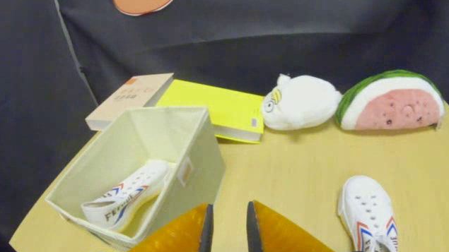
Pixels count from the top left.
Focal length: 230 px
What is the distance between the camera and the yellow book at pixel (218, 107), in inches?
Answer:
About 22.1 inches.
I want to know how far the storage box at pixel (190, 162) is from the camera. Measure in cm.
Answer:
About 30.7 centimetres.
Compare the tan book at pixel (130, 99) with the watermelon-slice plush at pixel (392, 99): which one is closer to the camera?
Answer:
The watermelon-slice plush.
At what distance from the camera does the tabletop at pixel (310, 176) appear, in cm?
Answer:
About 41.4 centimetres.
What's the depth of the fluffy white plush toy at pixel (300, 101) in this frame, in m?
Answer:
About 0.492 metres.
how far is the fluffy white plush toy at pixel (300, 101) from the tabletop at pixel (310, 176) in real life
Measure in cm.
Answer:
About 19.0 centimetres.
